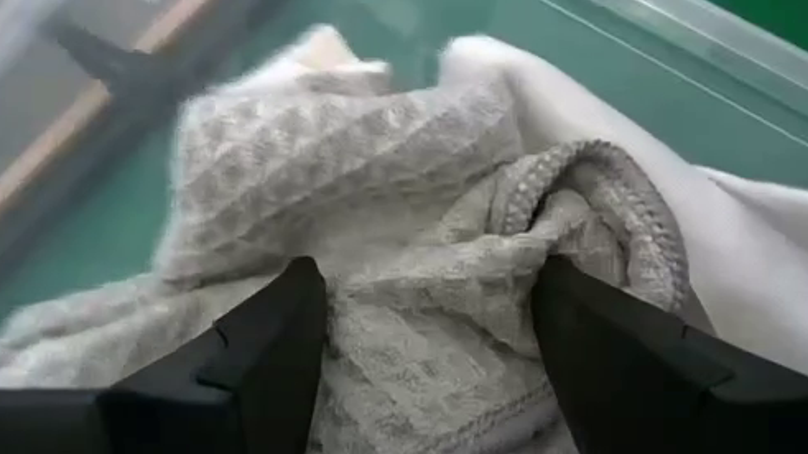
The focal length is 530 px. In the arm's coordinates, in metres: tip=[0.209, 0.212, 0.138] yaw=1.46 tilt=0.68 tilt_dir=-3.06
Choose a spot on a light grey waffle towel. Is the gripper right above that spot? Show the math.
Light grey waffle towel: pixel (422, 336)
Where the gripper would land: (427, 285)
Offset right in the picture ~ -0.001 m
Offset up in the picture ~ -0.010 m
Picture right, in the arm's axes = (cos(yaw), sin(yaw)) = (cos(1.46), sin(1.46)) = (0.111, 0.994)
Picture up, in the arm's axes = (-sin(yaw), cos(yaw)) = (-0.994, 0.111)
Move = offset right * picture right + offset up * picture up = -0.001 * (0.111, 0.994) + (-0.010) * (-0.994, 0.111) = (0.010, -0.002) m
Goal = tip + move = (0.209, 0.212) + (0.010, -0.002) = (0.219, 0.210) m
Distance to move = sqrt(0.010**2 + (-0.002)**2) = 0.010 m
Lined up (within 0.02 m)? 0.010 < 0.02, so yes
